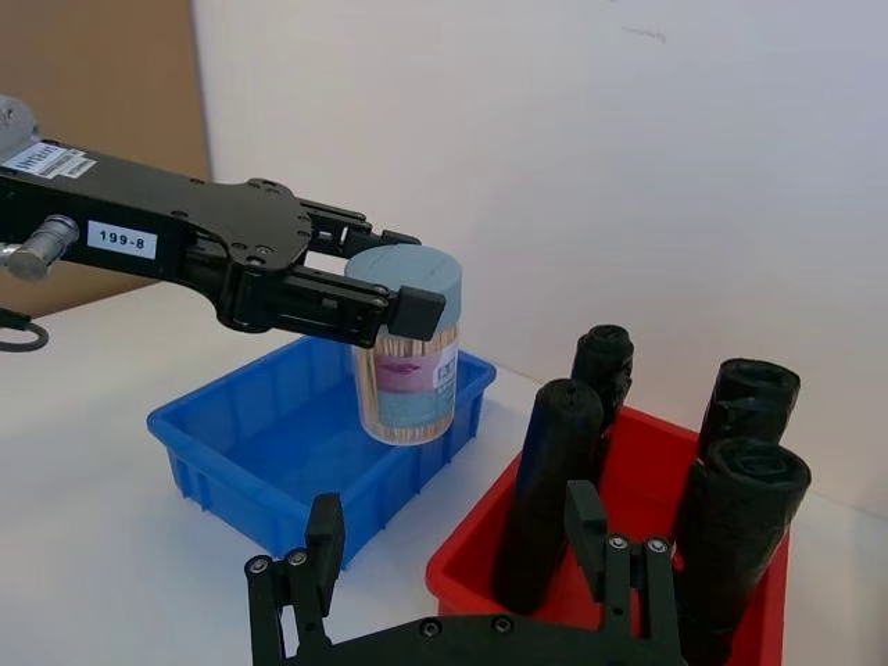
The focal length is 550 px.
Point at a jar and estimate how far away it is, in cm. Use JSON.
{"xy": [405, 378], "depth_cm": 23.2}
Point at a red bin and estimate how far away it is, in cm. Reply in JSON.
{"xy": [652, 451], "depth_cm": 45.2}
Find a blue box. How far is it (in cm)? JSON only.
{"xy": [269, 437], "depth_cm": 49.9}
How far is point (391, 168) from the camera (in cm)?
62.9
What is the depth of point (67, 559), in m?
0.38
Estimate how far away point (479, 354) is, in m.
0.66
